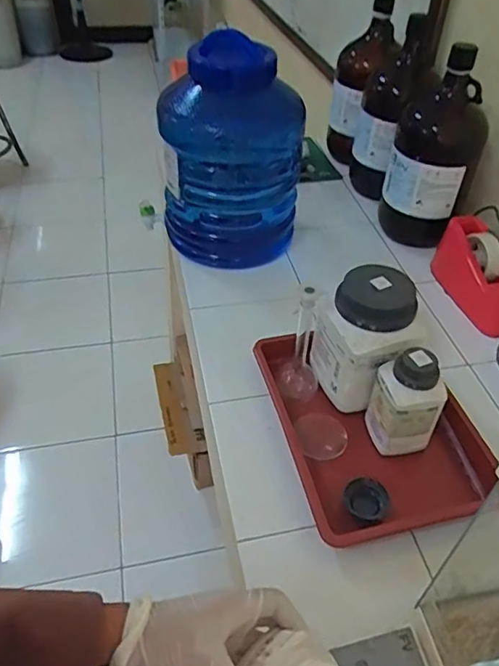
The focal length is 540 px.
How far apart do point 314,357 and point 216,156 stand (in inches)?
14.68

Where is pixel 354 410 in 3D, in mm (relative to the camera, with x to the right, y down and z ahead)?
(143, 106, 730)

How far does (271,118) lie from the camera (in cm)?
82.3

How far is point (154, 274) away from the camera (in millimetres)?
2257

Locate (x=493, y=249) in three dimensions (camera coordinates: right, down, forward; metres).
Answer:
(0.406, -0.139, 0.884)

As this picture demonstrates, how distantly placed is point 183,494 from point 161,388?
0.491 m

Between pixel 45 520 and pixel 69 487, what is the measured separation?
13.5 cm

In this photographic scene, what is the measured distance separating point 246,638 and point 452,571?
0.235 metres

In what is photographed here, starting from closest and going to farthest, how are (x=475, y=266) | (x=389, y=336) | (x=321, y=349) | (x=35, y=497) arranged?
(x=389, y=336), (x=321, y=349), (x=475, y=266), (x=35, y=497)

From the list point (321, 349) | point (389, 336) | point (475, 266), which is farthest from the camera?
point (475, 266)

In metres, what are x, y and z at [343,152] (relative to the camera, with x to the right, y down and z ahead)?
(0.245, -0.470, 1.386)

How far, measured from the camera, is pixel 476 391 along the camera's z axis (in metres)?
0.817

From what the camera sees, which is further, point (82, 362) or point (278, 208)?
point (82, 362)

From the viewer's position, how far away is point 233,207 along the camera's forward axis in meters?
0.897

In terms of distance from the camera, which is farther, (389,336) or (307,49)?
(307,49)

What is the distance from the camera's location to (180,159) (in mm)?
882

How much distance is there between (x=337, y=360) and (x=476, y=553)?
27.2 centimetres

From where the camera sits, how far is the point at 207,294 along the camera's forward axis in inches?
39.75

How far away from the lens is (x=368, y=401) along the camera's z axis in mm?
710

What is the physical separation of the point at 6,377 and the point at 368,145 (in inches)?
55.12

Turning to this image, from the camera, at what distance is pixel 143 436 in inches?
66.87

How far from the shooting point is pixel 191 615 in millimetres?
389

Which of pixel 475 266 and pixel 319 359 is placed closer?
pixel 319 359
